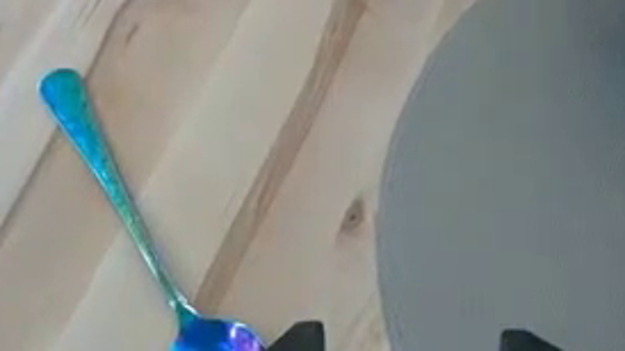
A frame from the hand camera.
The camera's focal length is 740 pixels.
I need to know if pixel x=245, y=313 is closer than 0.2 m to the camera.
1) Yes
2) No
2

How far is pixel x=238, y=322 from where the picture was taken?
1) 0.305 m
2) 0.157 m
1

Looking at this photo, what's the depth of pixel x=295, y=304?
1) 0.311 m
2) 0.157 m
1

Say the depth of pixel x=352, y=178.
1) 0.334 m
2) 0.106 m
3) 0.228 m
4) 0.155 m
1

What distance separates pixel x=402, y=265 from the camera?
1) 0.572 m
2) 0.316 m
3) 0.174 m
2

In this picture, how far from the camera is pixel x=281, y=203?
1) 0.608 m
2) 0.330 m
2

